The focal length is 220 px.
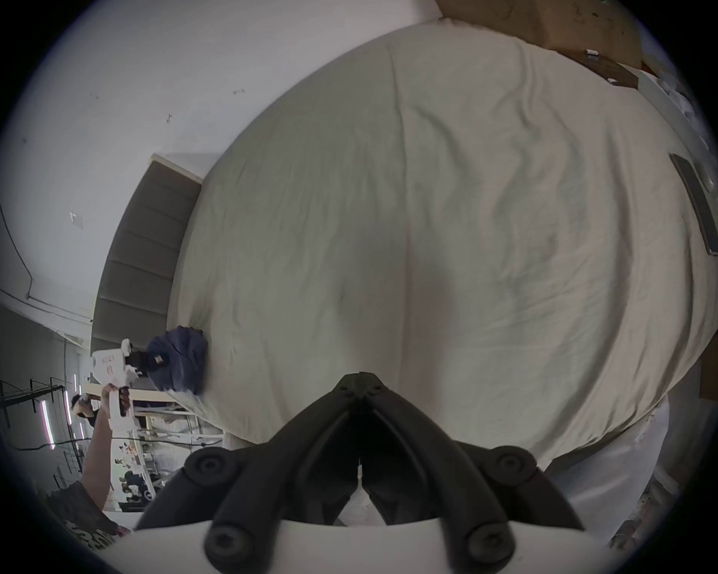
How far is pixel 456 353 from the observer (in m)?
0.162

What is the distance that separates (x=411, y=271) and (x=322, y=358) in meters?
0.130

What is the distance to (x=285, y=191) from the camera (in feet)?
1.150

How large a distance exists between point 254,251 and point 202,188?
3.153 feet

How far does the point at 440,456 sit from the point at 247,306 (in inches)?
13.48

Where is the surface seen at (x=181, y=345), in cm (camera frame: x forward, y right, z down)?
(37.0, -39.7, 13.3)

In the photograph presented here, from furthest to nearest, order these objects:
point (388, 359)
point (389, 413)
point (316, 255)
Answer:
1. point (316, 255)
2. point (388, 359)
3. point (389, 413)

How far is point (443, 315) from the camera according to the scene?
0.573ft

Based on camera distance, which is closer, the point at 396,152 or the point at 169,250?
the point at 396,152

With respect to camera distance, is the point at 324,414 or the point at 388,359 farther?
the point at 388,359

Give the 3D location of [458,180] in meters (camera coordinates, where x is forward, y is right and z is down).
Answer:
(0.194, 0.104, -0.111)

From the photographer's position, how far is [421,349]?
17.7 cm

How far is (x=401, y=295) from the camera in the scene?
19.8 cm

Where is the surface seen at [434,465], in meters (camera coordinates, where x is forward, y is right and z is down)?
(0.045, 0.022, 0.051)

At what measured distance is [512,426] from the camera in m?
0.121

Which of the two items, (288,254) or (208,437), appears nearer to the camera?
(288,254)

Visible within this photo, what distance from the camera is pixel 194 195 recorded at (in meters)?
0.923

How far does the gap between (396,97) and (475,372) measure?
0.420 metres

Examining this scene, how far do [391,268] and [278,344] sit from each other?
0.173m

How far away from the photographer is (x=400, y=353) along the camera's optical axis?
0.607 feet

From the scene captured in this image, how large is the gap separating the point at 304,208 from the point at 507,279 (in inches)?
10.97

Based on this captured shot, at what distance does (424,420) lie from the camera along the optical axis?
67 millimetres

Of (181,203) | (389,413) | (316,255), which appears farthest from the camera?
(181,203)
